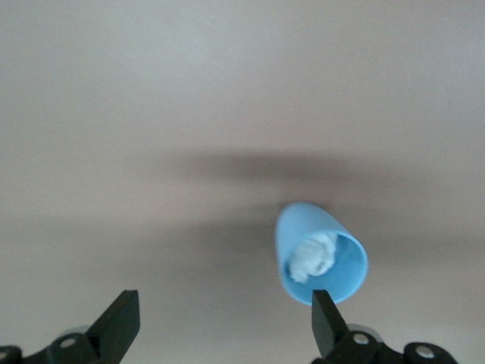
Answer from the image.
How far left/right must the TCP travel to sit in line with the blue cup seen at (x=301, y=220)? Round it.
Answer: 0.07 m to the right
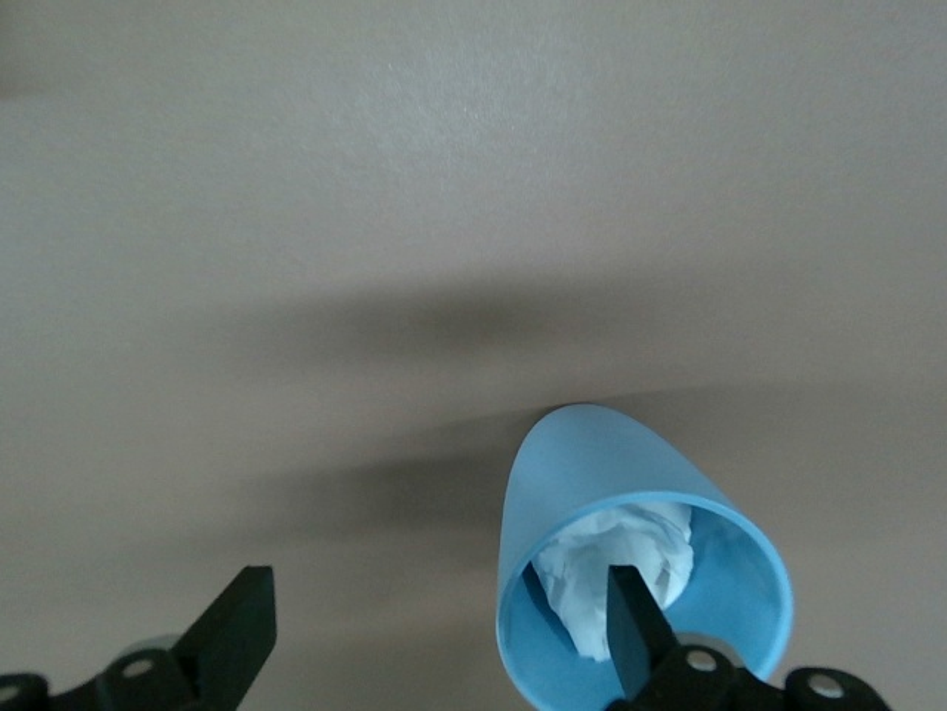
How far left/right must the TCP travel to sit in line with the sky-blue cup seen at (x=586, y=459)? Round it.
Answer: 0.04 m to the right
